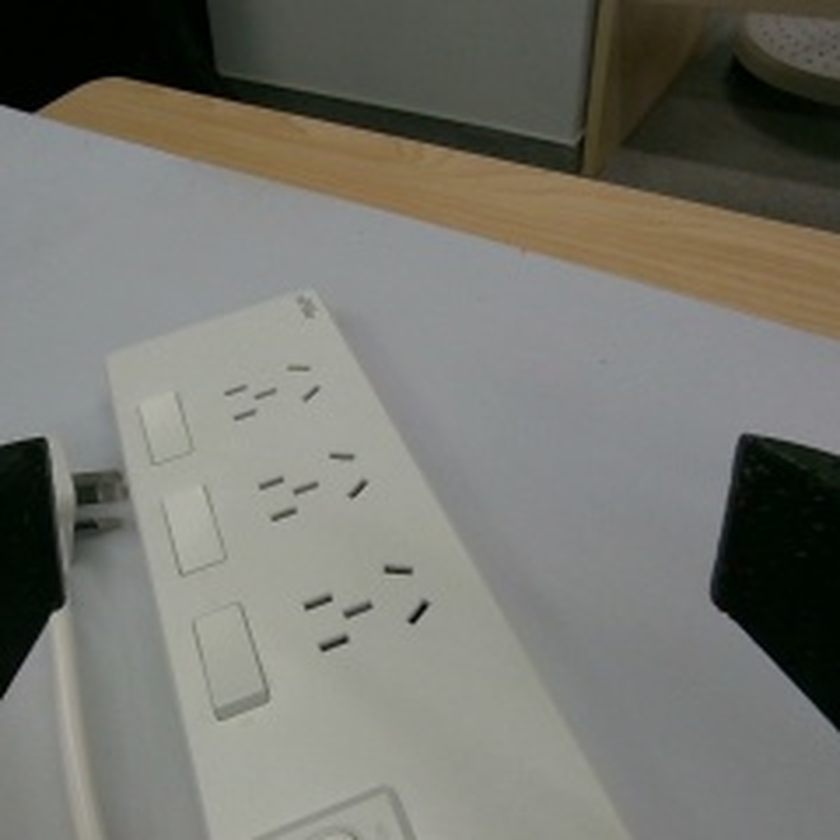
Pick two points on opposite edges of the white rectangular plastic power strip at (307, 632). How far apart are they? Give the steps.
Actual size ≈ 8.5 cm
Edge pixels: (179, 706), (461, 544)
Size in pixels = √((461 − 179)² + (706 − 544)²) = 325 px
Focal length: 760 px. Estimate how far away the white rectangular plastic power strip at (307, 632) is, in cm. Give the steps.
Depth = focal length × actual size / size in pixels = 760 × 8.5 / 325 = 19.9 cm
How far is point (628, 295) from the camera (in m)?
0.305
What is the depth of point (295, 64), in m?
1.585
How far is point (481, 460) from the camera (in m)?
0.259
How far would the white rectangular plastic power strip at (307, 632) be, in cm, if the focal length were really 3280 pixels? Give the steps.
Depth = focal length × actual size / size in pixels = 3280 × 8.5 / 325 = 85.8 cm
